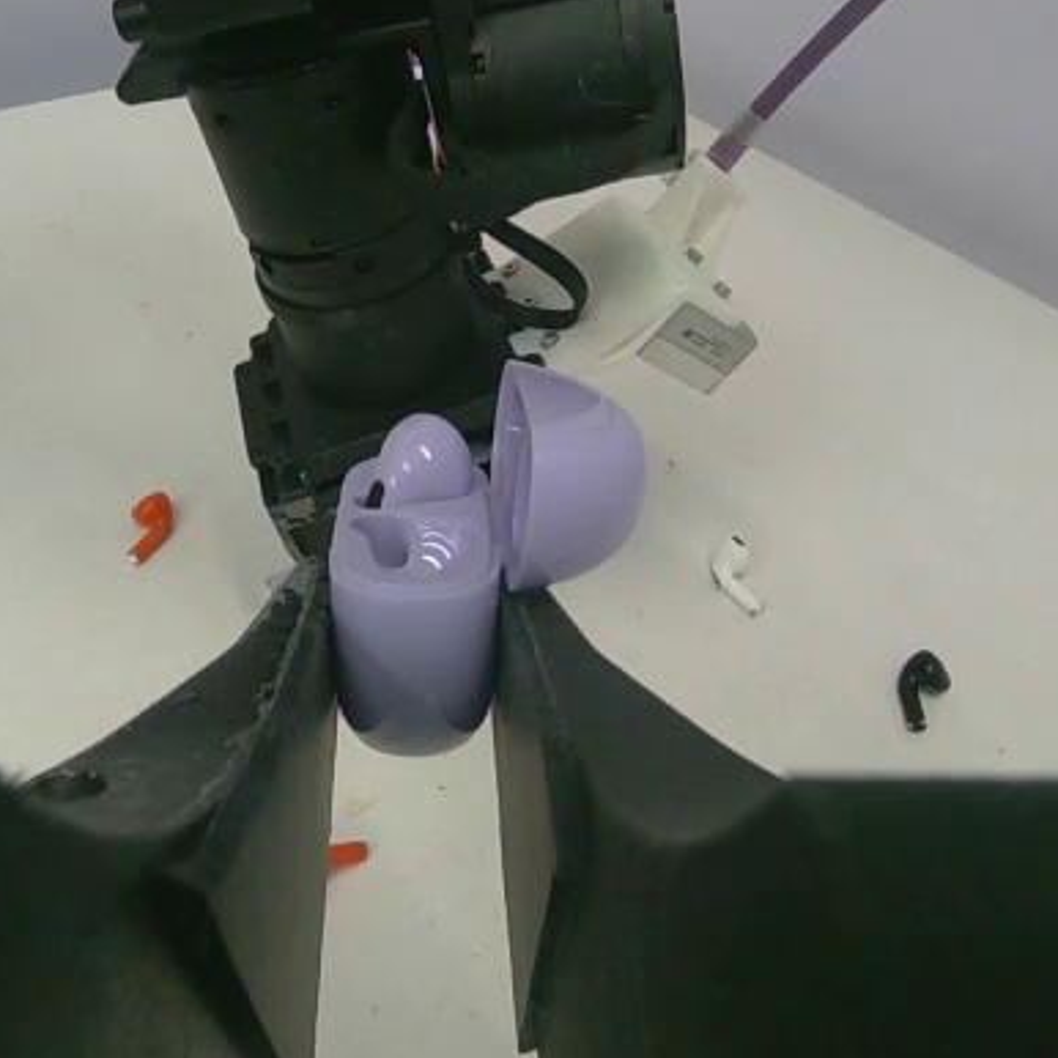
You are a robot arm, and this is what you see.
Prompt: Work out how far the lilac charging case is from the camera's viewpoint. In m, please.
Response: The camera is 0.119 m from the lilac charging case.

Prompt: Work out how far the black earbud at 919,678 is from the camera's viewpoint. In m, please.
Response: The camera is 0.382 m from the black earbud at 919,678.

Prompt: Work out how far the lid is from the camera's viewpoint. In m, please.
Response: The camera is 0.119 m from the lid.

Prompt: Work out how far the white earbud at 727,576 is from the camera's viewpoint. In m, please.
Response: The camera is 0.415 m from the white earbud at 727,576.

